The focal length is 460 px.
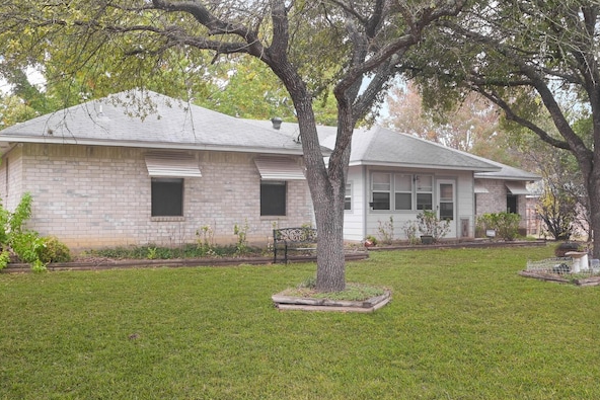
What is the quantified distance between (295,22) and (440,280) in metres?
5.83

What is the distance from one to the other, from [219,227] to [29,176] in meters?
4.87

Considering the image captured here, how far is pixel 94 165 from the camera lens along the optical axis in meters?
11.6

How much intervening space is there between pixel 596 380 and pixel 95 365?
4.55 metres

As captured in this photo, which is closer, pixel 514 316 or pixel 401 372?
pixel 401 372

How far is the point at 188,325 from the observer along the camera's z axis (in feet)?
18.7

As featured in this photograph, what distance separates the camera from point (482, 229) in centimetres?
1983

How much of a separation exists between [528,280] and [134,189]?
9570mm

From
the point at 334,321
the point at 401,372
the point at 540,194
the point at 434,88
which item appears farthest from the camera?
the point at 540,194

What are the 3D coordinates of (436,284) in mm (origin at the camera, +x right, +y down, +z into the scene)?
(2593, 1602, 8762)

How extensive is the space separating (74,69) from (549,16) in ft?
27.2

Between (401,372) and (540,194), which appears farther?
(540,194)

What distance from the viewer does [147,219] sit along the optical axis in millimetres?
12189

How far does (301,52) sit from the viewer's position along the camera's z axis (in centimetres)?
984

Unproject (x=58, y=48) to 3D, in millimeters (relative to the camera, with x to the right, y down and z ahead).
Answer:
(-3845, -2417, 7238)

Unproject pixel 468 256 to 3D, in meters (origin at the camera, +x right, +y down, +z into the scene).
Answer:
(4.91, 1.65, 13.42)

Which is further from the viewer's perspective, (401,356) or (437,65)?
(437,65)

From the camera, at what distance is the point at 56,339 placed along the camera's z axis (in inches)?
201

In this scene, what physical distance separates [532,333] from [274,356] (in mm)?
3096

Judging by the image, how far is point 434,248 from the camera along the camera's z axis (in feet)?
51.4

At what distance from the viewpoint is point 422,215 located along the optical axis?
17000 millimetres

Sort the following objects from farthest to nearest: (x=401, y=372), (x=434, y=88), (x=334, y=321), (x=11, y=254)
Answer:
(x=434, y=88) > (x=11, y=254) > (x=334, y=321) > (x=401, y=372)

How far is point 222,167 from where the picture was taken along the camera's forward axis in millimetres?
13104
